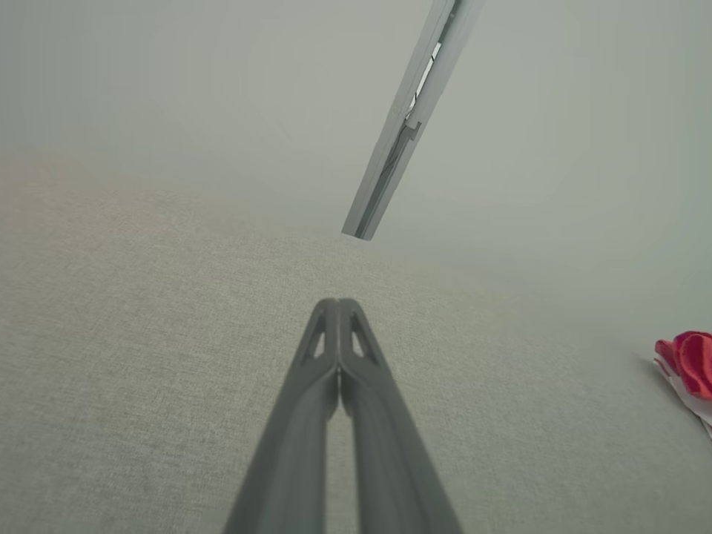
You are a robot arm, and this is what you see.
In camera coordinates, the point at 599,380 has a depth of 377 mm.
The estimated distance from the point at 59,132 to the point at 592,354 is 930 mm.
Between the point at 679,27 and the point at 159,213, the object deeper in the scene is the point at 679,27.
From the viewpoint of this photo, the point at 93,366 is 186 mm away.
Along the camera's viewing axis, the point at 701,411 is 399 mm out.
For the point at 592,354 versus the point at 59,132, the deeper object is the point at 59,132.
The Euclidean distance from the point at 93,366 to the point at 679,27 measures 939 mm.
